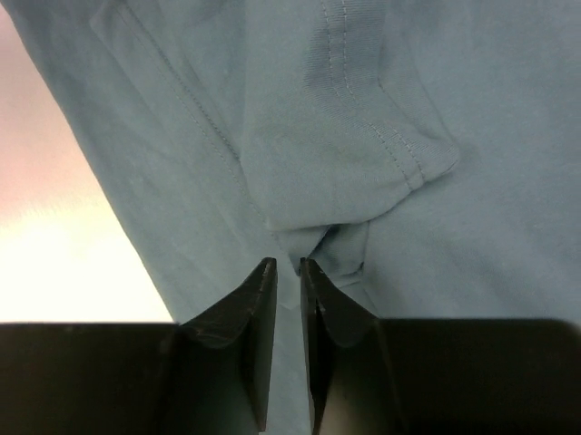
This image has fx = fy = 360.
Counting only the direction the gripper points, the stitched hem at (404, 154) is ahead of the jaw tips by 0.03 m.
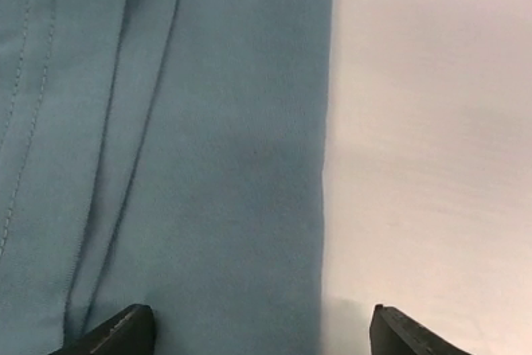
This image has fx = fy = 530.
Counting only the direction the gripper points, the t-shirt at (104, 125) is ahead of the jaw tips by 0.05 m.
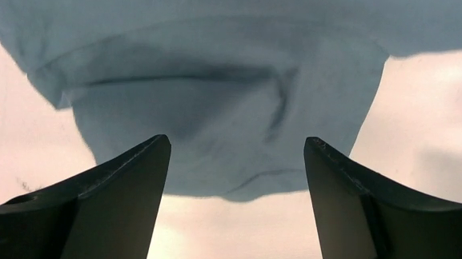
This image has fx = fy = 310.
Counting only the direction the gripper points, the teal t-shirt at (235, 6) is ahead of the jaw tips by 0.08 m.
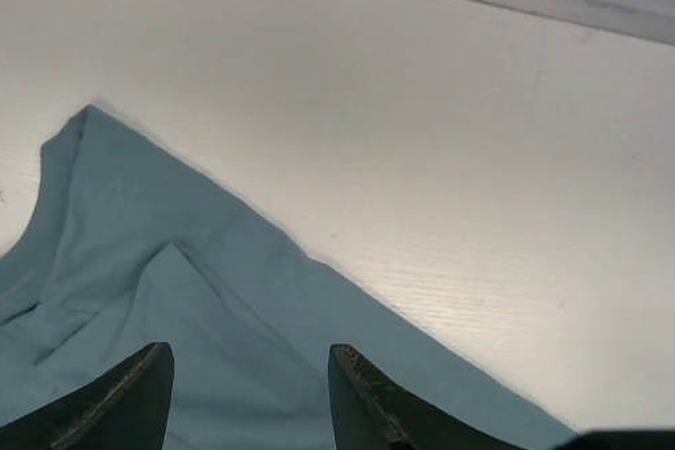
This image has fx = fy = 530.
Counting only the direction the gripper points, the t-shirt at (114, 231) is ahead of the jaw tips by 0.18 m.
